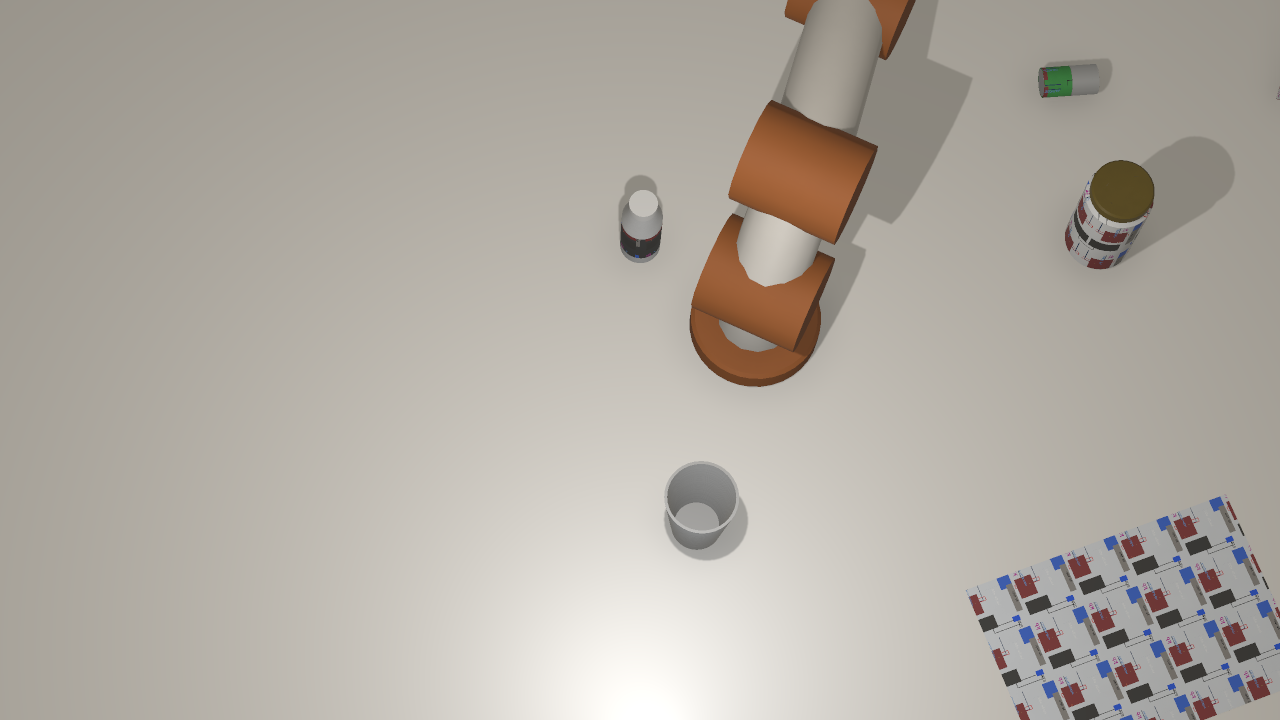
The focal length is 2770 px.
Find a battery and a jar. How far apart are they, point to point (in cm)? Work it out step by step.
Battery: pixel (1068, 80), depth ≈ 301.6 cm
Jar: pixel (1110, 214), depth ≈ 284.3 cm
Gap in the image plane ≈ 15.6 cm
Depth gap = 301.6 − 284.3 = 17.3 cm
Total distance = √(gap in the image plane² + depth gap²) = √(15.6² + 17.3²) = 23.3 cm
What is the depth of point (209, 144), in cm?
299.6
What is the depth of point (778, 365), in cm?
289.8
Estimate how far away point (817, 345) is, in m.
2.94
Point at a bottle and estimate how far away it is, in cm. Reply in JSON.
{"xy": [641, 227], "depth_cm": 288.0}
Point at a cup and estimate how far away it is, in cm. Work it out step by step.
Position in the image: (700, 503)
Edges: (692, 462), (713, 543)
Apparent size = √((713 − 692)² + (543 − 462)²) = 84 px
Actual size ≈ 8.5 cm
Depth = focal length × actual size / apparent size = 2770 × 8.5 / 84 = 280.3 cm
